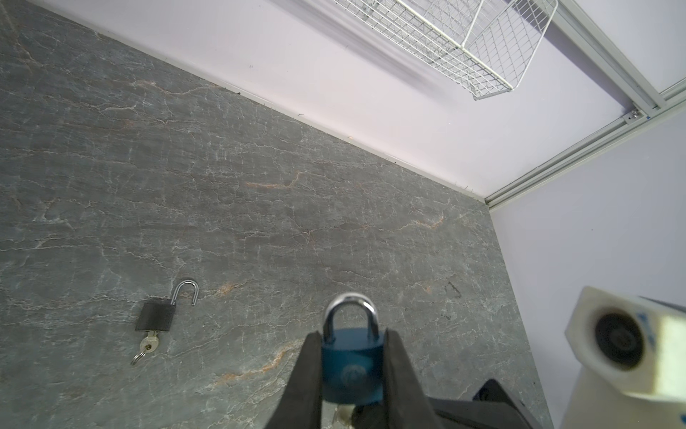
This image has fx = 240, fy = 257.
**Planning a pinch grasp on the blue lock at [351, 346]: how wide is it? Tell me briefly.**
Looks like 2.1 centimetres.

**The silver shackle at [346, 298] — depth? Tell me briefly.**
Depth: 8.9 centimetres.

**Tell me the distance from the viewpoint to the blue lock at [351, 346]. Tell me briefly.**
Depth: 8.2 centimetres.

